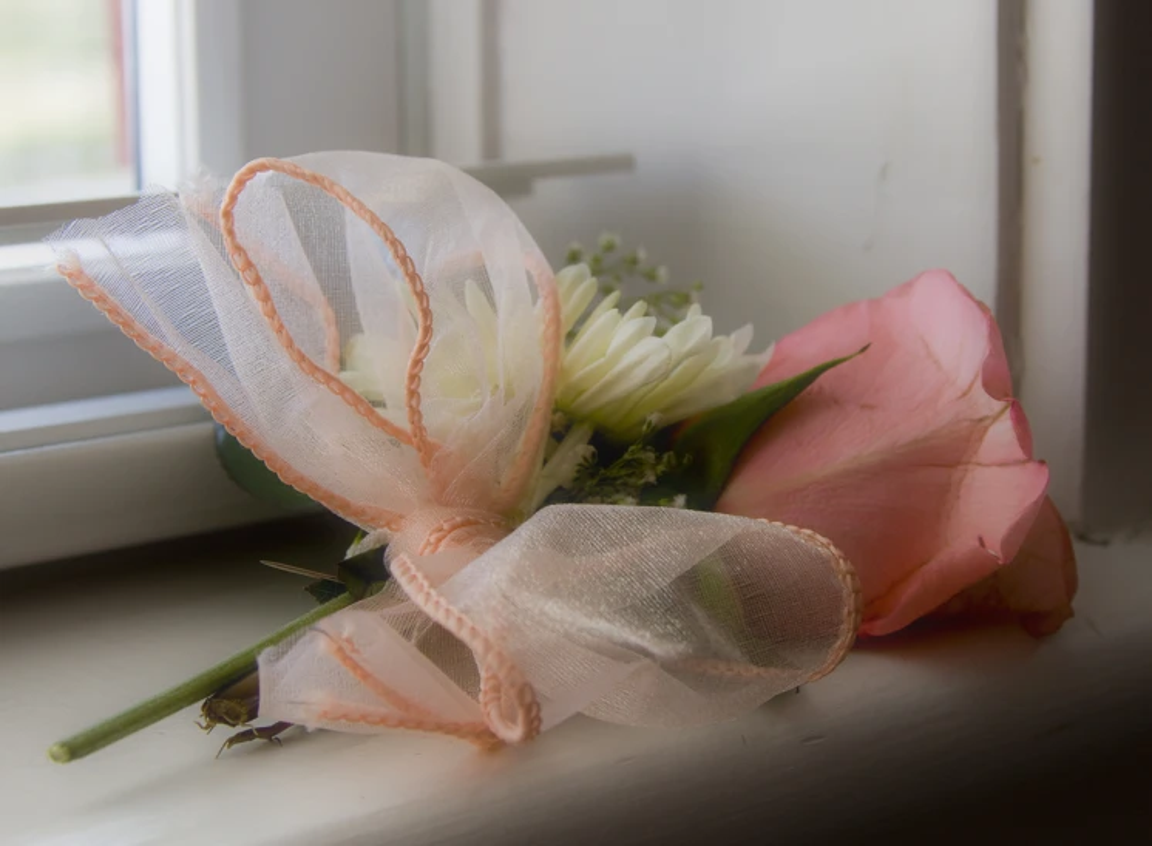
From the green stem seen at (184, 692), how far is the pink rose seen at (914, 462) in cm? Answer in JSON.
Answer:
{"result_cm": 12.5}
How wide must the gripper open to fit around the pink rose in cm? Answer in JSON.
Answer:
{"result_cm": 6.4}
What is the longest dimension of the white chrysanthemum seen at (590, 363) in cm? Answer in JSON.
Answer:
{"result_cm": 7.1}
